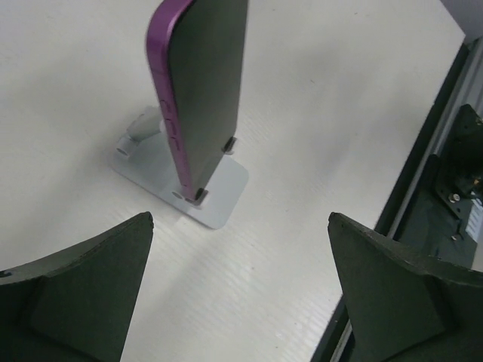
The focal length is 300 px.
the phone stand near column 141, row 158 axial distance ahead of gripper: 9 cm
the phone stand left-right offset from the fingertips: 8 cm to the left
